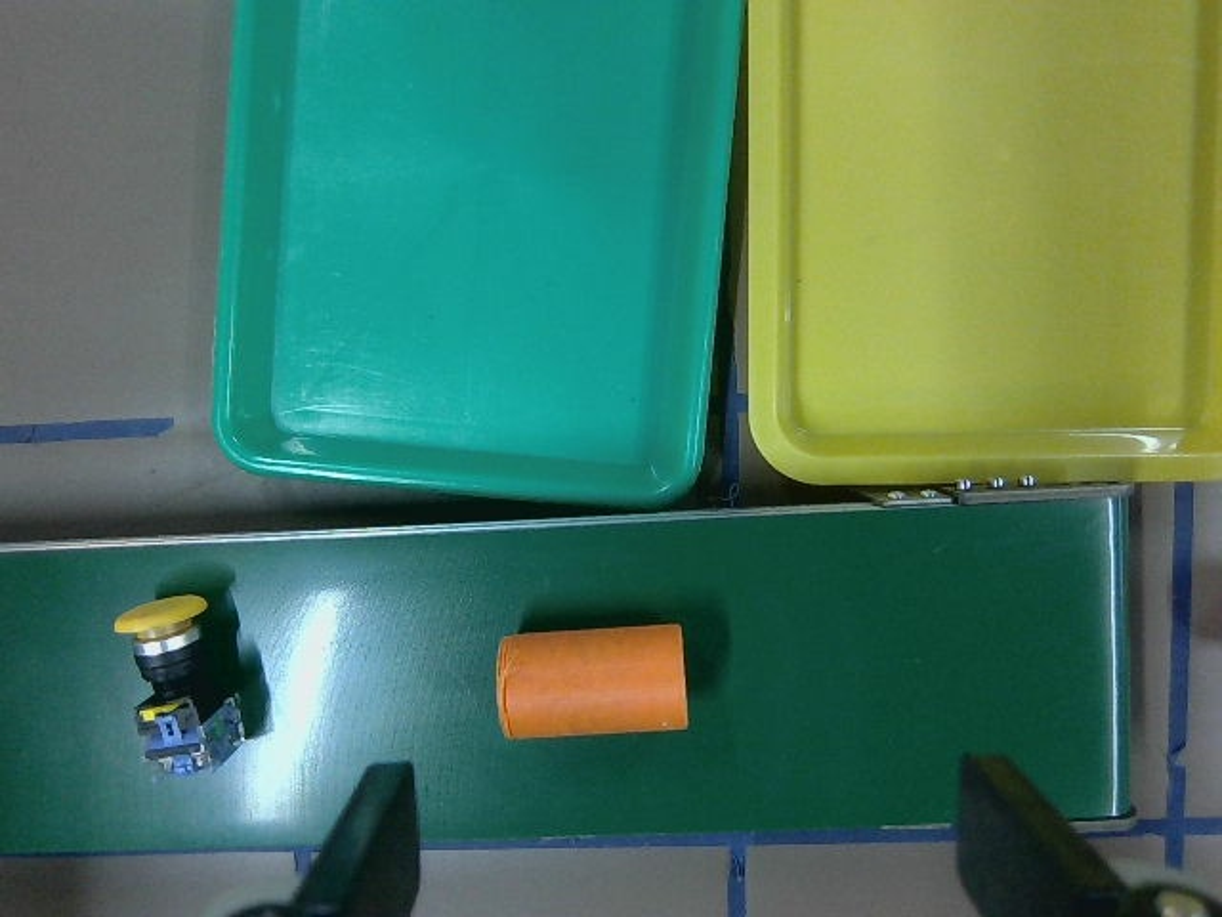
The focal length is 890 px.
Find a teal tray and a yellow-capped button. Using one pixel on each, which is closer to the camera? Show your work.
Teal tray: at (478, 190), depth ≈ 46.3 cm
Yellow-capped button: at (167, 616), depth ≈ 39.8 cm
Comparison: 39.8 < 46.3
Closer: yellow-capped button
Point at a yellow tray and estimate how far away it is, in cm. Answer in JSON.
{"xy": [982, 199], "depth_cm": 45.3}
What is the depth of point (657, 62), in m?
0.46
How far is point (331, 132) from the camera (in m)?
0.46
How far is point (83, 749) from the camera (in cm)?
42.4
